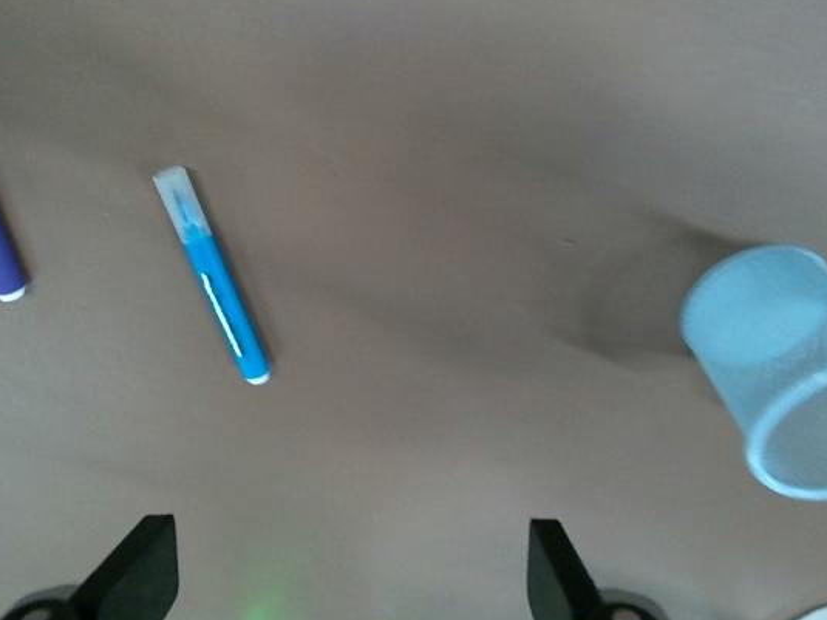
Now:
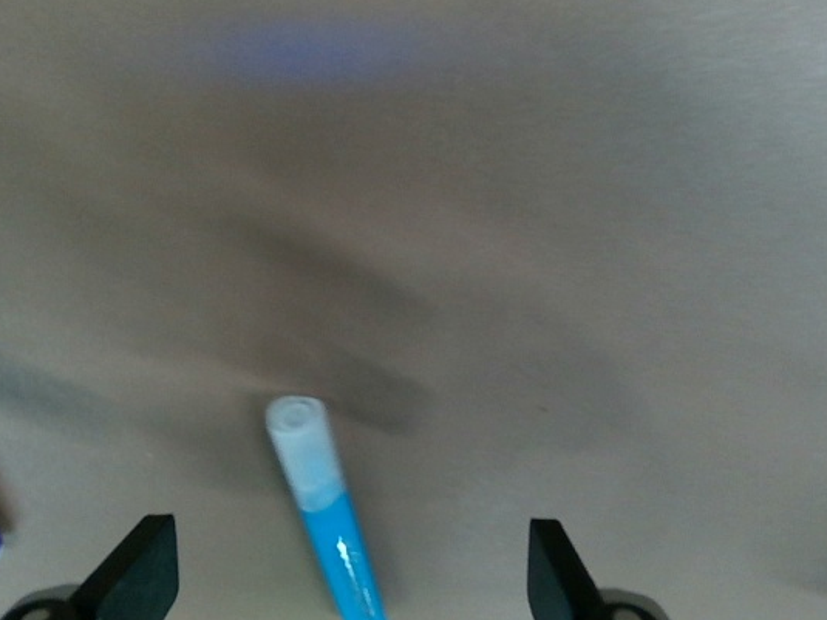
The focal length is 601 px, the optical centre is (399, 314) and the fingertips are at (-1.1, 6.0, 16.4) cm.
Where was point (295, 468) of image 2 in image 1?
[174, 209]
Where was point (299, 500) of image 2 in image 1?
[179, 233]
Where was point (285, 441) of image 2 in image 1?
[165, 190]
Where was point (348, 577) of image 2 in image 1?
[218, 307]
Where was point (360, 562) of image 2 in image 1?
[229, 296]
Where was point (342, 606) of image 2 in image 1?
[224, 334]
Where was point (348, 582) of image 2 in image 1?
[219, 312]
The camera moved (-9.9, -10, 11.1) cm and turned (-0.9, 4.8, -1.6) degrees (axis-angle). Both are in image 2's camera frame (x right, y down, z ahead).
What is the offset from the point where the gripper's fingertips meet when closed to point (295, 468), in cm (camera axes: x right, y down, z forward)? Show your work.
Match in image 1: (174, 209)
Lens distortion: small
Corrected for the turn = (174, 209) rotated by (0.9, -4.8, 1.6) degrees = (117, 188)
Shift in y = 188 - 468 = -280 px
Pixels from centre = 188 - 314 = -126 px
Depth = (focal length × move down - pixels from centre × move ahead) / shift = (601 × (-10) - (-126) × 11.1) / (-280) = (-6010 - (-1398.6)) / (-280) = -4611.4 / (-280) = 16.5 cm
Right of the camera = (x - centre x) × depth / focal length = (295 - 399) × 16.5 / 601 = -2.9 cm
Down from the camera = (y - centre y) × depth / focal length = (468 - 314) × 16.5 / 601 = 4.2 cm
Offset = (right, down, depth) - fingertips = (-2.9, 4.2, 16.5) - (-1.1, 6.0, 16.4) = (-1.8, -1.8, 0.1) cm
Is that point where the fingertips would close? maybe
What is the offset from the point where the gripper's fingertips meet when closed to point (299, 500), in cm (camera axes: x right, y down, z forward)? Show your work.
Match in image 1: (179, 233)
Lens distortion: small
Corrected for the turn = (179, 233) rotated by (0.9, -4.8, 1.6) degrees = (122, 213)
Shift in y = 213 - 500 = -287 px
Pixels from centre = 213 - 314 = -101 px
Depth = (focal length × move down - pixels from centre × move ahead) / shift = (601 × (-10) - (-101) × 11.1) / (-287) = (-6010 - (-1121.1)) / (-287) = -4888.9 / (-287) = 17.0 cm
Right of the camera = (x - centre x) × depth / focal length = (299 - 399) × 17.0 / 601 = -2.8 cm
Down from the camera = (y - centre y) × depth / focal length = (500 - 314) × 17.0 / 601 = 5.3 cm
Offset = (right, down, depth) - fingertips = (-2.8, 5.3, 17.0) - (-1.1, 6.0, 16.4) = (-1.7, -0.7, 0.6) cm
Is that point where the fingertips would close? maybe
